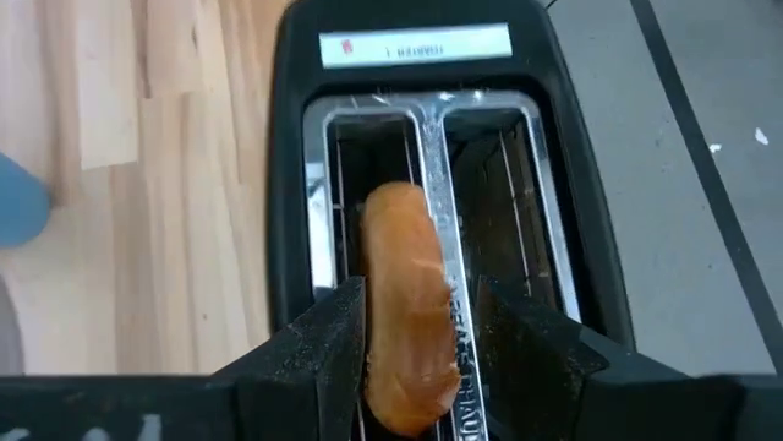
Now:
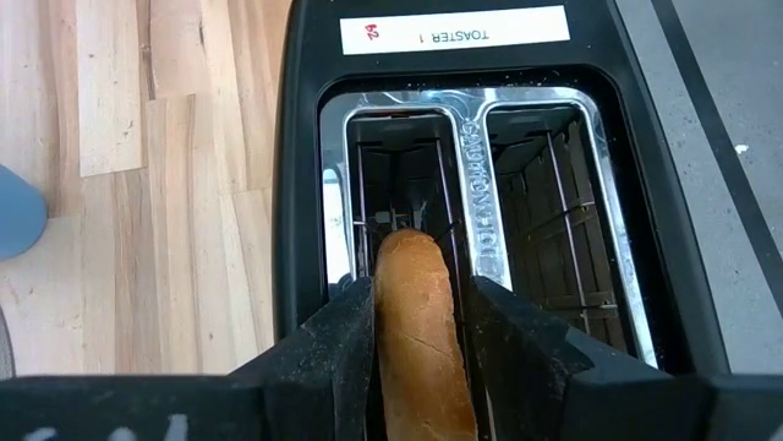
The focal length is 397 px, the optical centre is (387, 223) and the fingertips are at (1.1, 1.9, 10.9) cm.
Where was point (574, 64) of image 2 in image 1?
[516, 75]
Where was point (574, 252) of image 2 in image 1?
[520, 232]
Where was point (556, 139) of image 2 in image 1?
[507, 135]
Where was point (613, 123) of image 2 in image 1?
[549, 123]
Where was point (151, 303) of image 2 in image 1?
[148, 290]
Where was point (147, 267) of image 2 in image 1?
[144, 257]
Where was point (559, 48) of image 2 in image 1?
[503, 61]
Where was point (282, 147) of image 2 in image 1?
[272, 148]
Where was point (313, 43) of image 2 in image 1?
[298, 56]
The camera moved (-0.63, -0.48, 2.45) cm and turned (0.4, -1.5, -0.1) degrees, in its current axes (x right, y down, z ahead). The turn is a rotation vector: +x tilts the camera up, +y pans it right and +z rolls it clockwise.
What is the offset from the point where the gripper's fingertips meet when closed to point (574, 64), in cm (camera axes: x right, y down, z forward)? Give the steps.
Same point in image 1: (516, 75)
Lens distortion: small
With the camera's turn undone = (516, 75) rotated by (-0.4, 1.5, 0.1) degrees = (527, 77)
Shift in x = 527 - 574 = -47 px
Pixels from centre = 527 - 387 = 140 px
Depth = (focal length * move right - pixels from centre * move ahead) / shift = (397 * (-0.63) - 140 * 2.45) / (-47) = (-250.11 - 343) / (-47) = -593.11 / (-47) = 12.6 cm
Right of the camera = (x - centre x) * depth / focal length = (574 - 387) * 12.6 / 397 = 5.9 cm
Down from the camera = (y - centre y) * depth / focal length = (64 - 223) * 12.6 / 397 = -5.0 cm
Offset = (right, down, depth) - fingertips = (5.9, -5.0, 12.6) - (1.1, 1.9, 10.9) = (4.8, -6.9, 1.7) cm
If I closed now, would that point be between the fingertips? no
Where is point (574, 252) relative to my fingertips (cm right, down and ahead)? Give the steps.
Same point in image 1: (520, 232)
Lens distortion: small
With the camera's turn undone = (520, 232) rotated by (-0.4, 1.5, 0.1) degrees = (532, 235)
Shift in x = 532 - 574 = -42 px
Pixels from centre = 532 - 387 = 145 px
Depth = (focal length * move right - pixels from centre * move ahead) / shift = (397 * (-0.63) - 145 * 2.45) / (-42) = (-250.11 - 355.25) / (-42) = -605.36 / (-42) = 14.4 cm
Right of the camera = (x - centre x) * depth / focal length = (574 - 387) * 14.4 / 397 = 6.8 cm
Down from the camera = (y - centre y) * depth / focal length = (252 - 223) * 14.4 / 397 = 1.1 cm
Offset = (right, down, depth) - fingertips = (6.8, 1.1, 14.4) - (1.1, 1.9, 10.9) = (5.7, -0.8, 3.5) cm
If I closed now, would that point be between the fingertips? no
